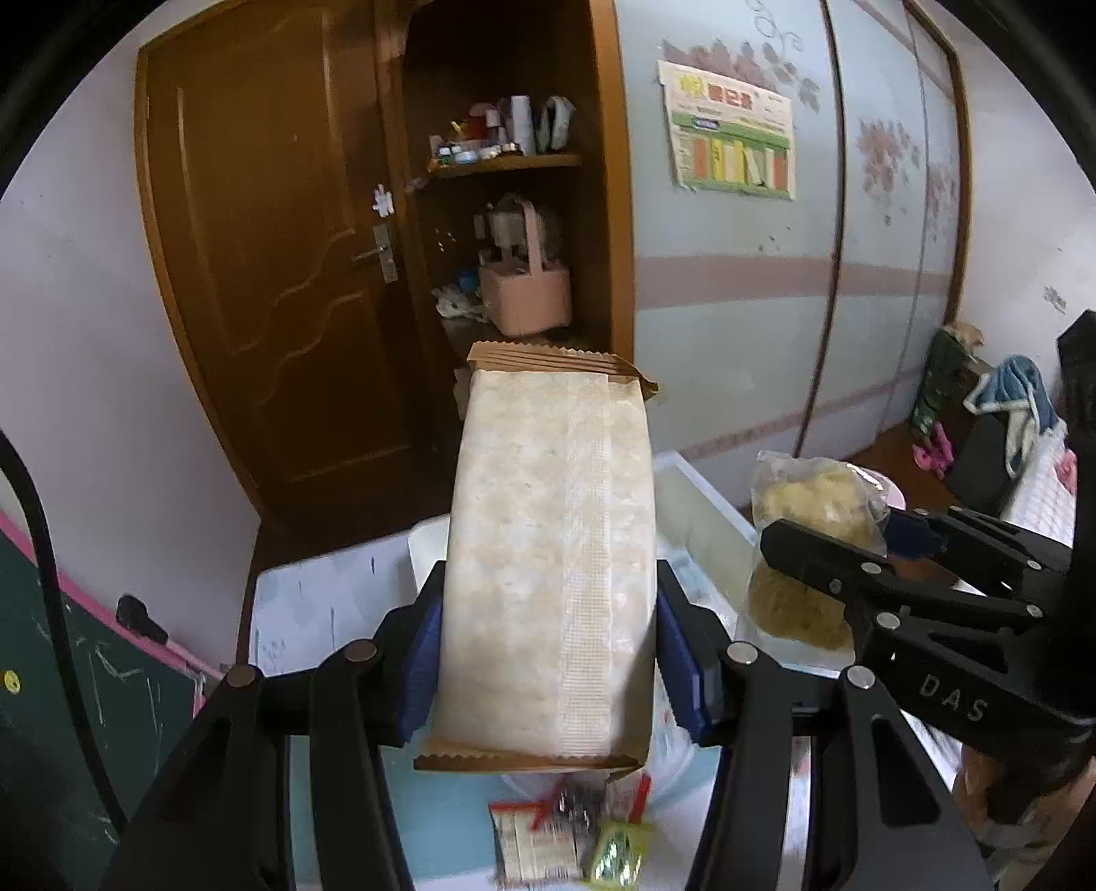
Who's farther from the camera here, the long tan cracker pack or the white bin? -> The white bin.
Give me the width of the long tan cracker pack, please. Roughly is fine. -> 2 inches.
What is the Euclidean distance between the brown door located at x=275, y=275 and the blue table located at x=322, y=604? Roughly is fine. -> 43 inches.
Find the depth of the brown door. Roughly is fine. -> 40 inches.
